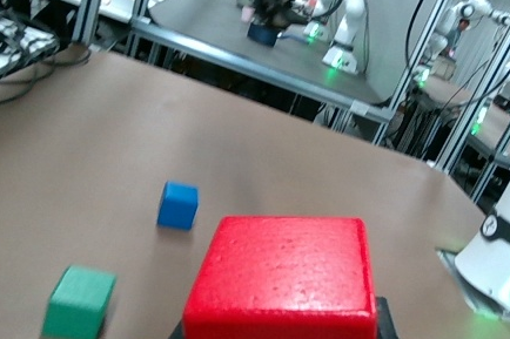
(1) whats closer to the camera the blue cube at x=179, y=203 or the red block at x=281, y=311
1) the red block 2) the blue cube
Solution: 1
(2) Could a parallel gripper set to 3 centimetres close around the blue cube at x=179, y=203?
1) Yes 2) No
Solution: 2
